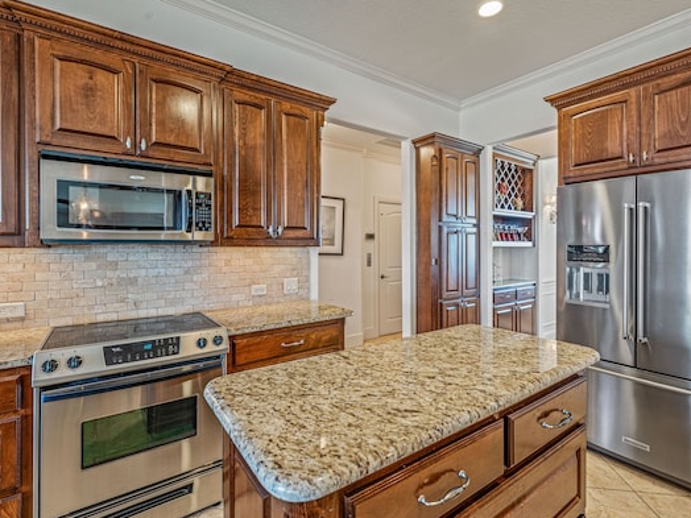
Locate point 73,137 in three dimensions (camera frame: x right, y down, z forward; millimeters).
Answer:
(-1327, -590, 1902)

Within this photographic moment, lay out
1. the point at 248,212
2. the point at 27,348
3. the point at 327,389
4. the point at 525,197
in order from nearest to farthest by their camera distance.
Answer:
the point at 327,389 < the point at 27,348 < the point at 248,212 < the point at 525,197

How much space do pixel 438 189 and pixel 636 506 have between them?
2691 millimetres

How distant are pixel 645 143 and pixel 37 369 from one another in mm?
3395

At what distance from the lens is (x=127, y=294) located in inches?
92.6

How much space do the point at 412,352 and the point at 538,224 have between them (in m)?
4.69

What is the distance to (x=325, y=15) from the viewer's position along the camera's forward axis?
265cm

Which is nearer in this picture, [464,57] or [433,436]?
[433,436]

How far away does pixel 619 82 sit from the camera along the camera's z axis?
2437mm

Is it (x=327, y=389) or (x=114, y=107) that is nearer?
(x=327, y=389)

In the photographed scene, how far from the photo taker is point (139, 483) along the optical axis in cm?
183

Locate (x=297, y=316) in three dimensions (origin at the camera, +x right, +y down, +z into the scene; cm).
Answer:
(-30, 36, 240)

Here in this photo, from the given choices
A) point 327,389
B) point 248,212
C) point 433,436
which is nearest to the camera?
point 433,436

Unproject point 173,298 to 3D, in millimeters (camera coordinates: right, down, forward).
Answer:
(-1116, 259, 2508)

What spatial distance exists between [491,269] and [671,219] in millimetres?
2013

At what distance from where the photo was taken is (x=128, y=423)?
1802 millimetres

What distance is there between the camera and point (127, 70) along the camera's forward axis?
2.03m

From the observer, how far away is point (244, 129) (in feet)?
8.04

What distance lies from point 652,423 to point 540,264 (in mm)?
3245

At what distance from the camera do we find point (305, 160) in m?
2.70

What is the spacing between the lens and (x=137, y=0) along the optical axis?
2.36 meters

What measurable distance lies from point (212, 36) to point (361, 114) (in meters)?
1.34

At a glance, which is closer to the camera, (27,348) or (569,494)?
(569,494)
